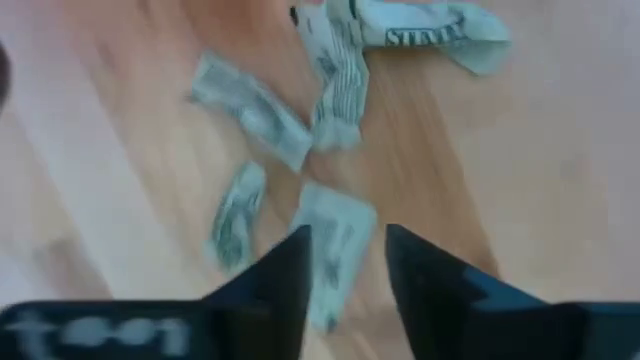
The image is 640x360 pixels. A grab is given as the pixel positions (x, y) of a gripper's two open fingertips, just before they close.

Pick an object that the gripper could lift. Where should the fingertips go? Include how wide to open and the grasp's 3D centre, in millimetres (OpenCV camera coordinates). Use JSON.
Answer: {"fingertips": [[195, 204], [281, 230]], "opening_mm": 40, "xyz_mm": [-37, 15, 141]}

